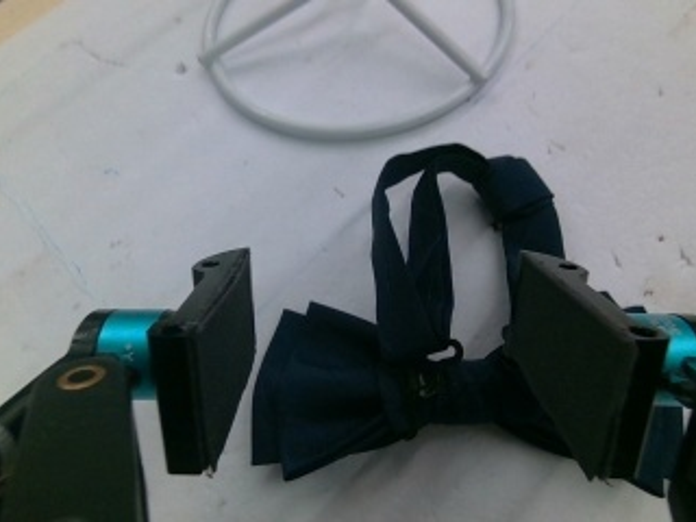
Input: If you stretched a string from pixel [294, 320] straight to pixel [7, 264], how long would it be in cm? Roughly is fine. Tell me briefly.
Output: The real-world distance between pixel [294, 320] and pixel [7, 264] is approximately 12 centimeters.
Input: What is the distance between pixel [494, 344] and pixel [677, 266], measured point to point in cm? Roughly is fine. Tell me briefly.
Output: A straight line from pixel [494, 344] to pixel [677, 266] would be 6 centimeters long.
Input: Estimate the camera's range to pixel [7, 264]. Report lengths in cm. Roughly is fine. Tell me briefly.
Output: Relative to the camera, pixel [7, 264] sits at a depth of 18 centimeters.
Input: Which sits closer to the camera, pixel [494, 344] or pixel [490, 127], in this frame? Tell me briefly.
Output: Of pixel [494, 344] and pixel [490, 127], the one in front from the camera's view is pixel [494, 344].
